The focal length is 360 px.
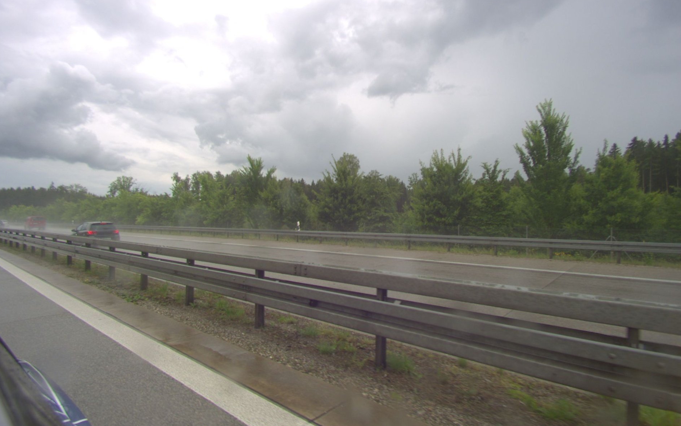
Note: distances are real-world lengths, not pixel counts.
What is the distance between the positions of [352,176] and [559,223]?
12655 mm

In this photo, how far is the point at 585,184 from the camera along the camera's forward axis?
15877mm

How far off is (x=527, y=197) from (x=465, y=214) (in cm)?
303

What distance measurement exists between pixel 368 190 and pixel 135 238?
45.5 ft

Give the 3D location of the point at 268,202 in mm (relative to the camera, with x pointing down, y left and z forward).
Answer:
(-844, 5904, 29323)

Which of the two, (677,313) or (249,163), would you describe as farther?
(249,163)

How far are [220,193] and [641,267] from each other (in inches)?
1230

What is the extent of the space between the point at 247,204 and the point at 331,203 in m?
10.6

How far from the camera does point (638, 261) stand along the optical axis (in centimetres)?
1248

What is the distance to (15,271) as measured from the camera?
32.6 feet

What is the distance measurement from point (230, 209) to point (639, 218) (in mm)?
28943

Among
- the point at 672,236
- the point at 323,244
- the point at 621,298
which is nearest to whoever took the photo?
the point at 621,298

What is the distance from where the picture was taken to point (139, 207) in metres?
45.2

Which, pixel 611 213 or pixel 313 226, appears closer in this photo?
pixel 611 213

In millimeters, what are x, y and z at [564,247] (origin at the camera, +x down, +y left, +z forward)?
(1216, -8144, 13177)

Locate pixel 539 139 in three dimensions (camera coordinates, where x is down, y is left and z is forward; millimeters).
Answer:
(-3177, -8839, 16075)

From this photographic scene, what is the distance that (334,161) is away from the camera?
25.1m

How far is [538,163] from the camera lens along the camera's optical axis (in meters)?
16.4

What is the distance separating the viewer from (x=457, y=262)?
13.0 metres

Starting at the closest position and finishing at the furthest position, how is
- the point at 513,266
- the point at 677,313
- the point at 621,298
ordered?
the point at 677,313, the point at 621,298, the point at 513,266

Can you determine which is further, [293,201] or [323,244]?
[293,201]

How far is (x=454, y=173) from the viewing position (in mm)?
19120

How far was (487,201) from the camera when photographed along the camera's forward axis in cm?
1927
